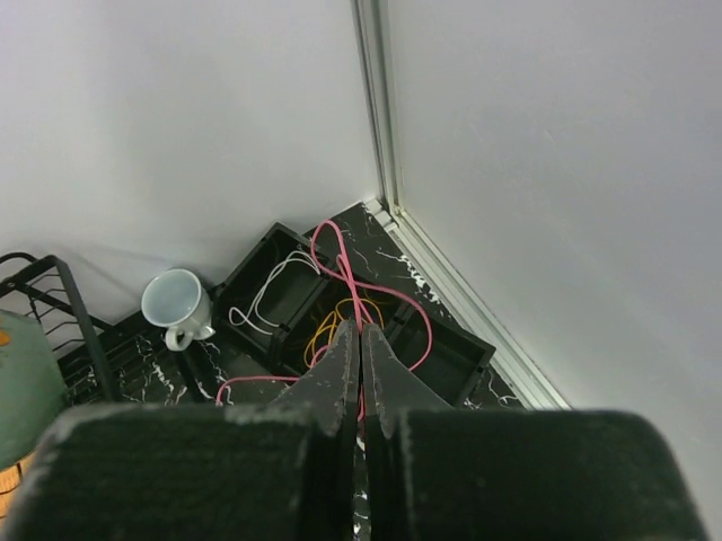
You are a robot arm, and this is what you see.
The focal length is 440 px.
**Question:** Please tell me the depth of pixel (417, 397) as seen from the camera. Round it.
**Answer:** 8 centimetres

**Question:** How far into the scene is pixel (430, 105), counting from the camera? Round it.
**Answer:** 50 centimetres

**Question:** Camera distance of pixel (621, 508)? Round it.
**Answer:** 3 centimetres

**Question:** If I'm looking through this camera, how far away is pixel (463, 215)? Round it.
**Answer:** 59 centimetres

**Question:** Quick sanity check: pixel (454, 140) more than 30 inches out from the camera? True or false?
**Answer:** false

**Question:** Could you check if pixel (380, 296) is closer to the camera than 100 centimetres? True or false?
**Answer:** true

